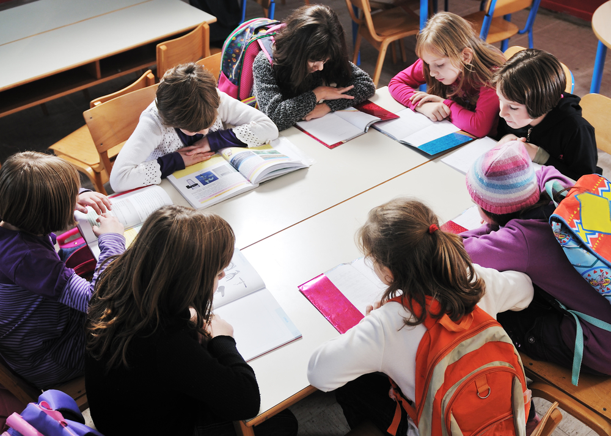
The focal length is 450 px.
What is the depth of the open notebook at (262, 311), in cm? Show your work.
Endpoints: (234, 248), (299, 337)
Physical span ≈ 30.1 cm
Span in pixels = √((299 - 234)² + (337 - 248)²) = 110 px
Depth = focal length · physical span / span in pixels = 450 · 30.1 / 110 = 123.1 cm
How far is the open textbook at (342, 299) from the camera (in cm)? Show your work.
Endpoints: (319, 311), (371, 262)
Physical span ≈ 20.5 cm
Span in pixels = √((371 - 319)² + (311 - 262)²) = 71 px
Depth = focal length · physical span / span in pixels = 450 · 20.5 / 71 = 129.9 cm
